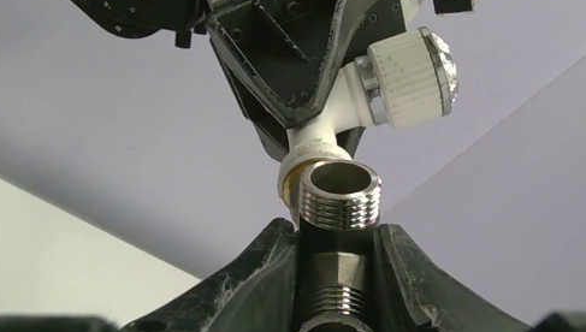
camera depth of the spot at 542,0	78 cm
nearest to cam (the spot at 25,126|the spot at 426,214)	the spot at 25,126
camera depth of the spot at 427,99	21 cm
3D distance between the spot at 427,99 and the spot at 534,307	63 cm
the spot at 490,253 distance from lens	81 cm
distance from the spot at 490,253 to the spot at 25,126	72 cm
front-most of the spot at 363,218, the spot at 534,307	the spot at 363,218
